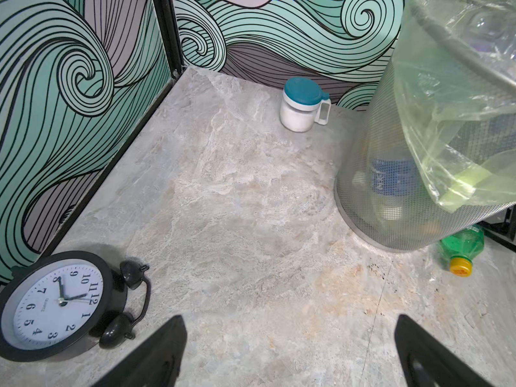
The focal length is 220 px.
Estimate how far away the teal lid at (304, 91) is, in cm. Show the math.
Real span ~ 8.3 cm
Opposite edges: (286, 82), (321, 99)
Apparent span = sqrt((321 - 286)**2 + (99 - 82)**2) = 39 px
Depth = focal length * real span / apparent span = 220 * 8.3 / 39 = 46.8 cm
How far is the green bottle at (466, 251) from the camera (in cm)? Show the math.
Real span ~ 6.9 cm
Opposite edges: (448, 260), (483, 244)
Apparent span = sqrt((483 - 448)**2 + (260 - 244)**2) = 38 px
Depth = focal length * real span / apparent span = 220 * 6.9 / 38 = 39.9 cm
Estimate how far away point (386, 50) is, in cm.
52.2
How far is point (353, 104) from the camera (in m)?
0.630
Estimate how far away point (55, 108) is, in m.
0.313
